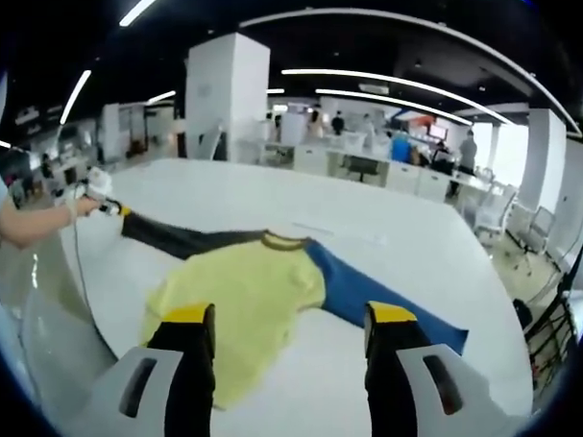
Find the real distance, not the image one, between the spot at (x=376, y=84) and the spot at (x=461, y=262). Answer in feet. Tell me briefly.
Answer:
21.3 feet or so.
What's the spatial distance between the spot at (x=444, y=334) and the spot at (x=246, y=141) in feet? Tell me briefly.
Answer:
Just about 10.3 feet.
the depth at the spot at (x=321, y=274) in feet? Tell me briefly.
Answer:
Approximately 1.4 feet.
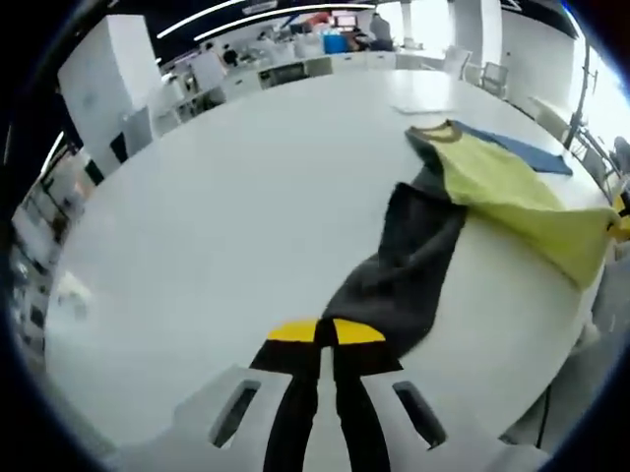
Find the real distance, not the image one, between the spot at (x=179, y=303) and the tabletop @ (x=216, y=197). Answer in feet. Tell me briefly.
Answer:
0.6 feet or so.
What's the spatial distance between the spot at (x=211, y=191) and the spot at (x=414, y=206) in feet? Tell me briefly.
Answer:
Just about 1.1 feet.
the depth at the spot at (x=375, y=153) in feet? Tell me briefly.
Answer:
Approximately 1.1 feet.
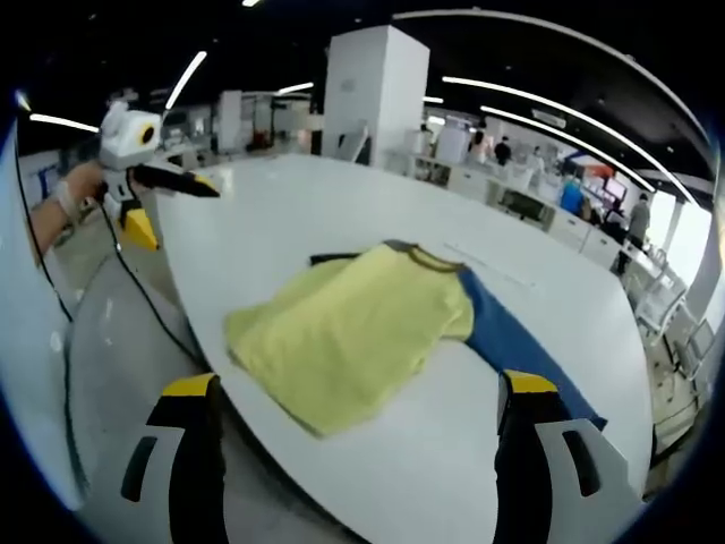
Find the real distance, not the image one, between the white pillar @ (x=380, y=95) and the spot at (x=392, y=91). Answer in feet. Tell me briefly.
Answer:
0.8 feet or so.
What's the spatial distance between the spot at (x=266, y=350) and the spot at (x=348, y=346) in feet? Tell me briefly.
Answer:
Just about 0.4 feet.
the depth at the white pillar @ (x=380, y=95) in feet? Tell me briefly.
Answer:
Approximately 7.6 feet.
